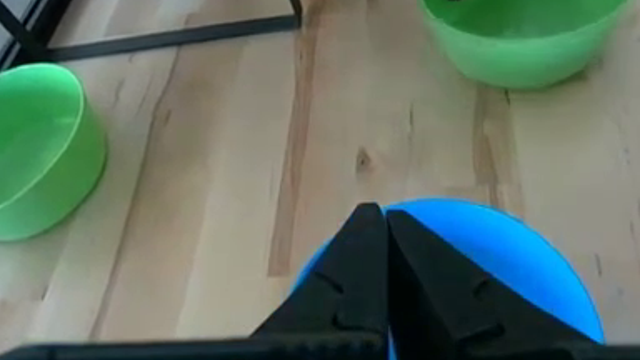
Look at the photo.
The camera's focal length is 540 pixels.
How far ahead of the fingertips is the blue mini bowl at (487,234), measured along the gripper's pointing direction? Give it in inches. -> Around 3.7 inches forward.
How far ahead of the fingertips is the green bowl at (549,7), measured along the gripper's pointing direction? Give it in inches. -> Around 9.5 inches forward.
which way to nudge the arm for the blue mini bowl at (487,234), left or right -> Hmm, right.
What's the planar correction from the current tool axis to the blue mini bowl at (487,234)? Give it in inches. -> Shift 1.9 inches to the right and 2.2 inches down.
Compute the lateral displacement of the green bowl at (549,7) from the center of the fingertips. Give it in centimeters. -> Something like 11.7 centimeters to the right.
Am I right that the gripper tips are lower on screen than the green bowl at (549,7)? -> Yes.
